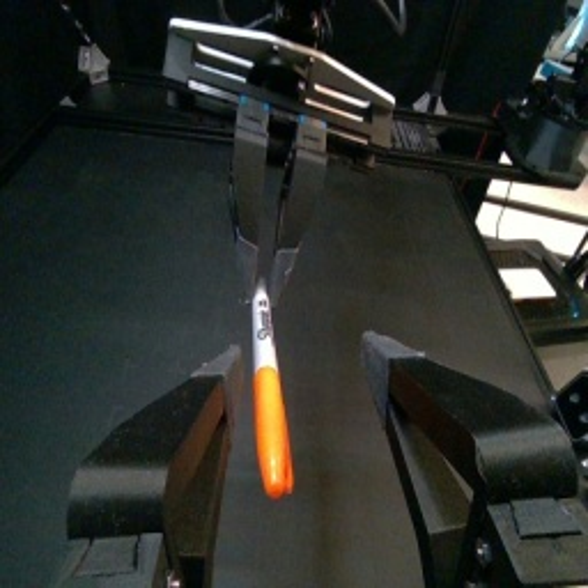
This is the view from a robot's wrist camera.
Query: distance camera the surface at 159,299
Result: 17.3 in.
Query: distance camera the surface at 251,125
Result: 8.3 in.
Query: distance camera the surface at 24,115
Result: 23.4 in.
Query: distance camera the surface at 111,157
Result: 24.0 in.
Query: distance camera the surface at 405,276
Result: 20.4 in.
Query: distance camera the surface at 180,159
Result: 24.8 in.
